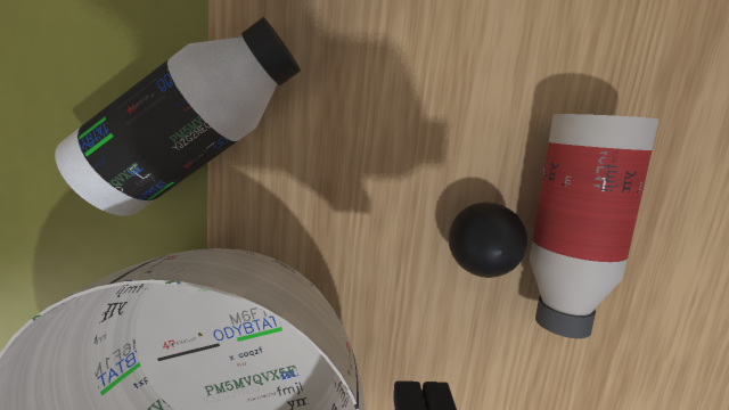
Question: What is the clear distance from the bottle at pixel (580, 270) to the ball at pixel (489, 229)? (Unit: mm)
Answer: 6

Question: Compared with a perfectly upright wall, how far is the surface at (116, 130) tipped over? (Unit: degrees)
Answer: 74

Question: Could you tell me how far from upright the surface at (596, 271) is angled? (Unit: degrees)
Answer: 85

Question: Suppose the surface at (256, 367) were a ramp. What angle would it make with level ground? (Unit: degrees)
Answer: 0

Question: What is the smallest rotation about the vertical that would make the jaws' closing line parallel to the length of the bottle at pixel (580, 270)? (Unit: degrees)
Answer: 90

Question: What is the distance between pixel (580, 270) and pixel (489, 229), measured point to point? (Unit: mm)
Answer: 51

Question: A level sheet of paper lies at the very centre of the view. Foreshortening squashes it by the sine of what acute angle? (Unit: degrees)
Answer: 77

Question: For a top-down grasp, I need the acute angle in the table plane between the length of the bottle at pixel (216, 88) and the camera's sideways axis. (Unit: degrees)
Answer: 34

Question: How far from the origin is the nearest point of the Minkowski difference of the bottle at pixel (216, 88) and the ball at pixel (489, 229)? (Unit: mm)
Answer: 116

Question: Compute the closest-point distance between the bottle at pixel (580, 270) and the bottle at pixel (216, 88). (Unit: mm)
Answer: 136

